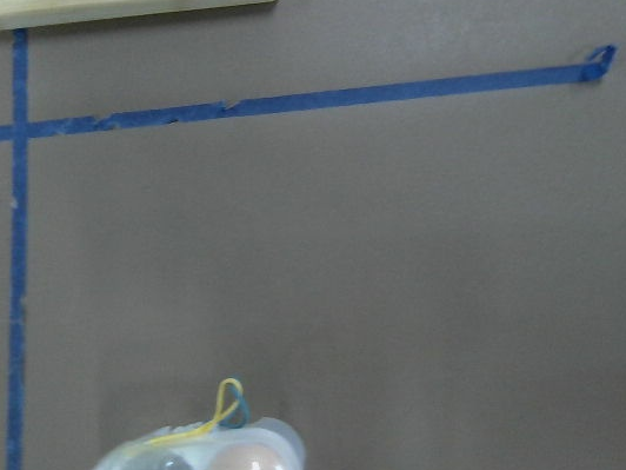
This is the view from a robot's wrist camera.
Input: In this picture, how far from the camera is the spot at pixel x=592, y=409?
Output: approx. 0.282 meters
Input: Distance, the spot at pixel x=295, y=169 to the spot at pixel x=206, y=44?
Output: approx. 0.096 meters
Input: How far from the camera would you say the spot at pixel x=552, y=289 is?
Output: approx. 0.289 meters
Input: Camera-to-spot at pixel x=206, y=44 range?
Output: approx. 0.328 meters
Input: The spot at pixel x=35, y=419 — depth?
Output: approx. 0.315 meters
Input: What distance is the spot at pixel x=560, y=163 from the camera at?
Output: approx. 0.293 meters
